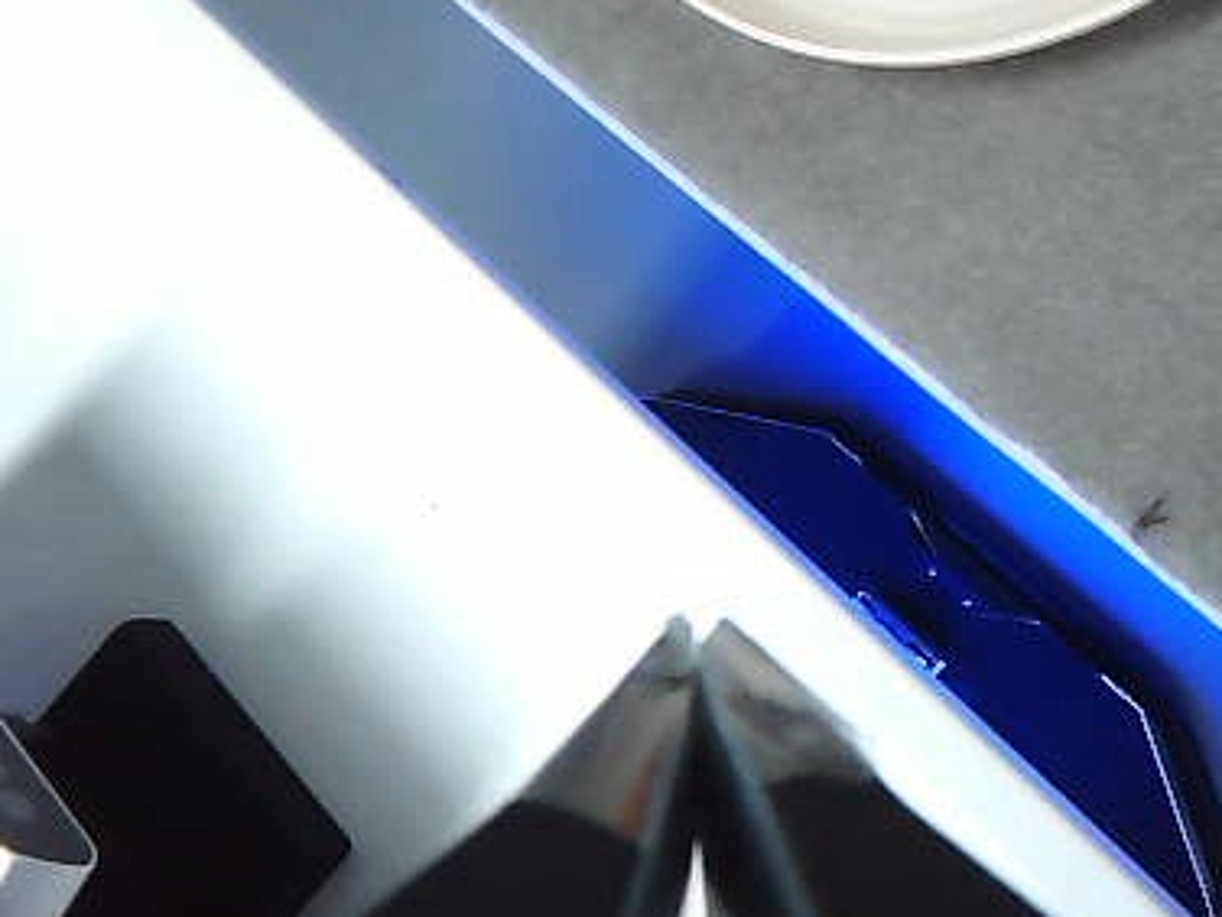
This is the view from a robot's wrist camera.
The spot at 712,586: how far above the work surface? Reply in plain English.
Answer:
Its height is 0.0 cm.
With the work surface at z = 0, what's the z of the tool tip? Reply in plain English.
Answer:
The tips are 20.0 cm up.
